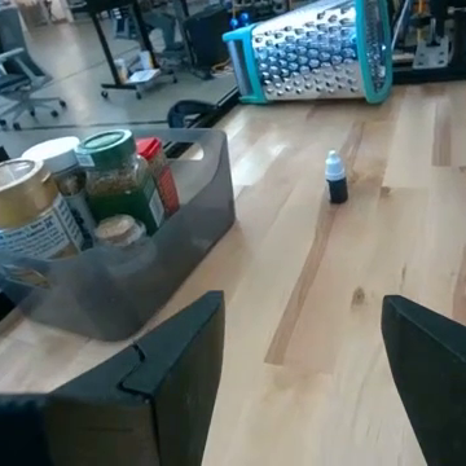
If the small bottle located at (x=335, y=172) had to be moved to sit on the centre marker, should it go right or left? -> Left
From the camera's view, which way would the small bottle located at (x=335, y=172) have to be slid to move it away from the gripper, left or right? -> Right
If the hand sits mid-frame, which side of it, right or left, has more room to spare because of the white cap located at (x=51, y=150)? -> Right
If you cut the photo in half but wanted to keep the part of the grey bin located at (x=102, y=290), which half would you throw away, left or right? -> Right
